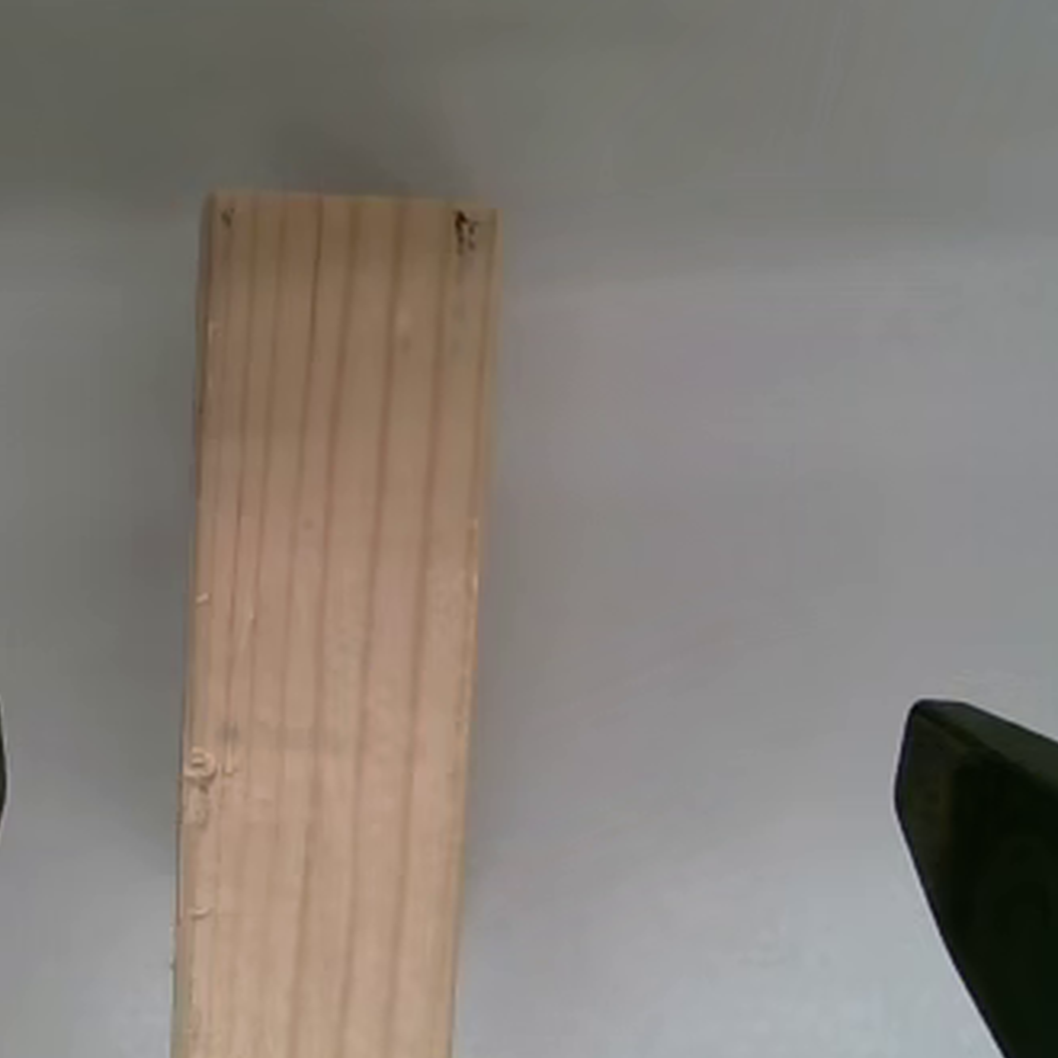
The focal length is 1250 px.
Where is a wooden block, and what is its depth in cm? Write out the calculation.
Position in the image: (347, 309)
Edge pixels: (190, 674), (469, 690)
Apparent size = √((469 - 190)² + (690 - 674)²) = 279 px
Physical size ≈ 3.5 cm
Depth = focal length · physical size / apparent size = 1250 · 3.5 / 279 = 15.7 cm
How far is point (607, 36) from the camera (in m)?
0.196
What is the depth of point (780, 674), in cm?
20.8
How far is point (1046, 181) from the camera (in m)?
0.192
